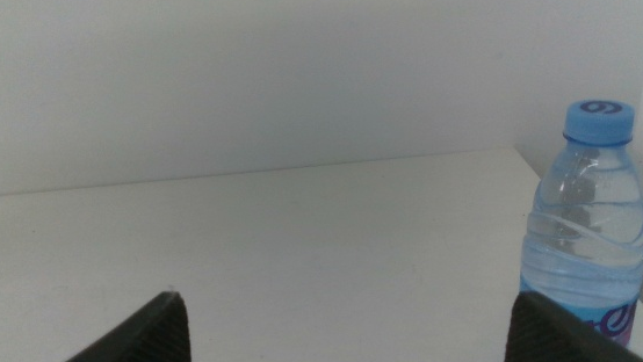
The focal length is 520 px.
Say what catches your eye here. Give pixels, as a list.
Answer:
- water bottle (590, 231)

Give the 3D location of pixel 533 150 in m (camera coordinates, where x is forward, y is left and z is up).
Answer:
(0.653, -0.260, 0.038)

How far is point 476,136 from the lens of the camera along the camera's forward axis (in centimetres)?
64.2

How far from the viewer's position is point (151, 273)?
0.465 meters

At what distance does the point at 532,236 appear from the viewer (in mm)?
292

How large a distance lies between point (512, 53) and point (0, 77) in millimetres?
578

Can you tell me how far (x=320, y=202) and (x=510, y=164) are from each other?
230 millimetres

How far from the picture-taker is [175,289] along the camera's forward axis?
0.439m

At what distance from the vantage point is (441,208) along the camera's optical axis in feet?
1.737

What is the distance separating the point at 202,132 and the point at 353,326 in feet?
1.126

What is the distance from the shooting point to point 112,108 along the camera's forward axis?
2.013 feet

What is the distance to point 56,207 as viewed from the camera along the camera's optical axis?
0.609 metres

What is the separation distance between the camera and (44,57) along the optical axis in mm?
585

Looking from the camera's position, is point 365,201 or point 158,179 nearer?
point 365,201

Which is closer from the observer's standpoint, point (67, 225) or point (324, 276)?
point (324, 276)

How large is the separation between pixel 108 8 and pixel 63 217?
233 mm

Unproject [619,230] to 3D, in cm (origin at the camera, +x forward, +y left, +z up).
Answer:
(26.2, -14.7, -2.4)

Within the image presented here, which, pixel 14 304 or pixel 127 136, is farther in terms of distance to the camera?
pixel 127 136
